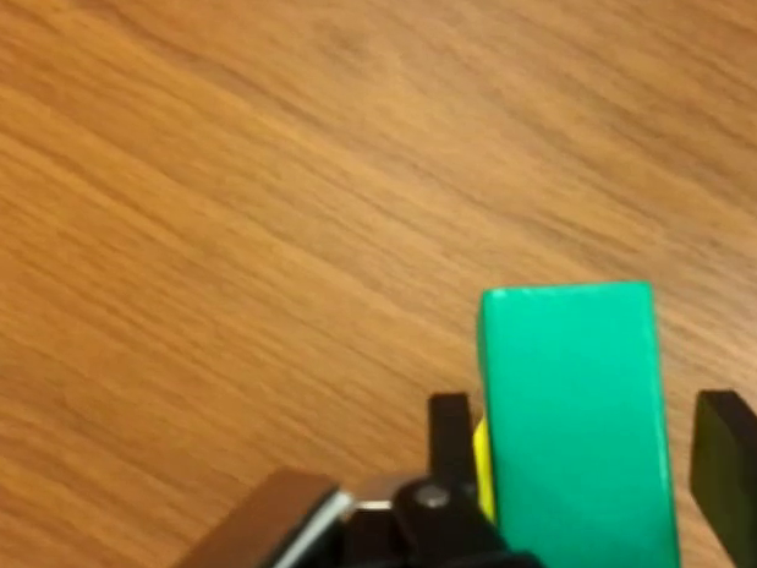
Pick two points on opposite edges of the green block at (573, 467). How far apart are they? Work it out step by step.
True size ~ 3.0 cm
Endpoints: (494, 476), (668, 458)
Size in pixels = sqrt((668 - 494)**2 + (476 - 458)**2) = 175 px
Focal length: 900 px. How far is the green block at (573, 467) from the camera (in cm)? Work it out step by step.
Distance from the camera = focal length * true size / size in pixels = 900 * 3.0 / 175 = 15.4 cm
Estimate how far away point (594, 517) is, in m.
0.150
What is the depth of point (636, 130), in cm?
24.6
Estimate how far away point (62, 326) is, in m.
0.236
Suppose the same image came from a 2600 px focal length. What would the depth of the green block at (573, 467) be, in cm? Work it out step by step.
Distance from the camera = focal length * true size / size in pixels = 2600 * 3.0 / 175 = 44.6 cm
